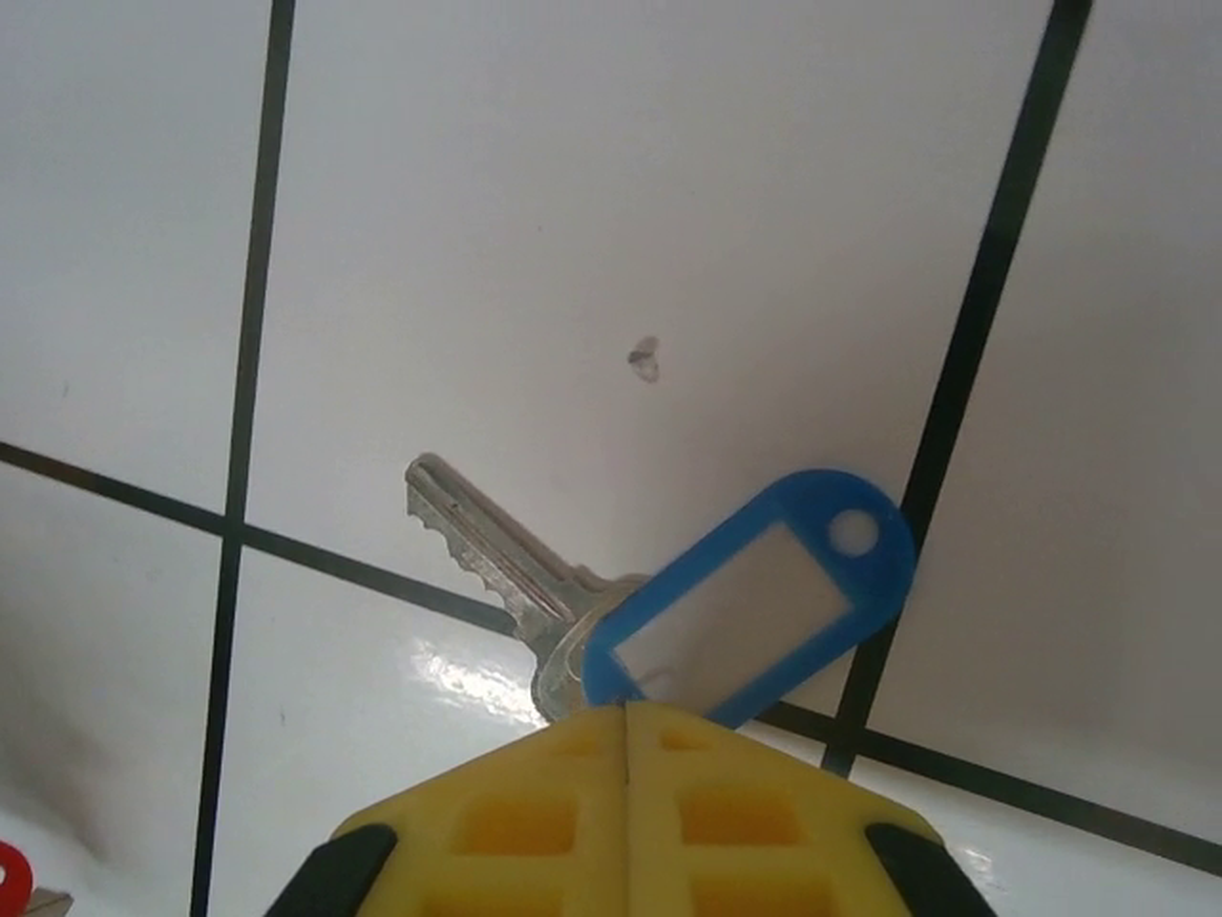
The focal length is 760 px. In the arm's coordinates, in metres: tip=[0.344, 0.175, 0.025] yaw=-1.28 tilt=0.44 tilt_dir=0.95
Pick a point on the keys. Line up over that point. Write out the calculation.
Keys: at (501, 558)
Where the gripper would land: (652, 700)
Offset right in the picture ≈ -0.023 m
Offset up in the picture ≈ 0.018 m
Picture right, in the arm's axes = (cos(yaw), sin(yaw)) = (cos(-1.28), sin(-1.28)) = (0.287, -0.958)
Picture up, in the arm's axes = (-sin(yaw), cos(yaw)) = (0.958, 0.287)
Move = offset right * picture right + offset up * picture up = -0.023 * (0.287, -0.958) + 0.018 * (0.958, 0.287) = (0.011, 0.027) m
Target = tip + move = (0.344, 0.175) + (0.011, 0.027) = (0.355, 0.202) m
Length of the move = sqrt(0.011^2 + 0.027^2) = 0.029 m
Already lined up (within 0.02 m)? 0.029 >= 0.02, so no
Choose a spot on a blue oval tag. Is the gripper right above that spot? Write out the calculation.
Blue oval tag: at (755, 612)
Where the gripper would land: (652, 700)
Offset right in the picture ≈ 0.014 m
Offset up in the picture ≈ 0.013 m
Picture right, in the arm's axes = (cos(yaw), sin(yaw)) = (cos(-1.28), sin(-1.28)) = (0.287, -0.958)
Picture up, in the arm's axes = (-sin(yaw), cos(yaw)) = (0.958, 0.287)
Move = offset right * picture right + offset up * picture up = 0.014 * (0.287, -0.958) + 0.013 * (0.958, 0.287) = (0.016, -0.010) m
Target = tip + move = (0.344, 0.175) + (0.016, -0.010) = (0.360, 0.165) m
Length of the move = sqrt(0.016^2 + (-0.010)^2) = 0.019 m
Lined up (within 0.02 m)? 0.019 < 0.02, so yes
